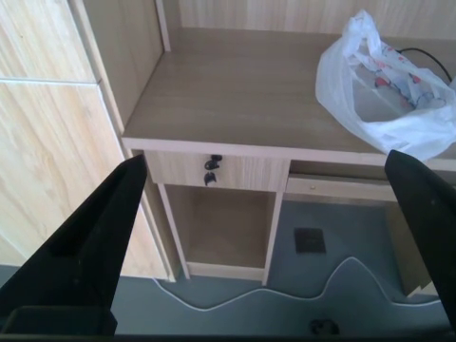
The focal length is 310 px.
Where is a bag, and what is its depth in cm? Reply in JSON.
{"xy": [390, 101], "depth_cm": 58.1}
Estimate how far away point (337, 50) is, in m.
0.549
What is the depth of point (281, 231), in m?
1.049
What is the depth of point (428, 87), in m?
0.536
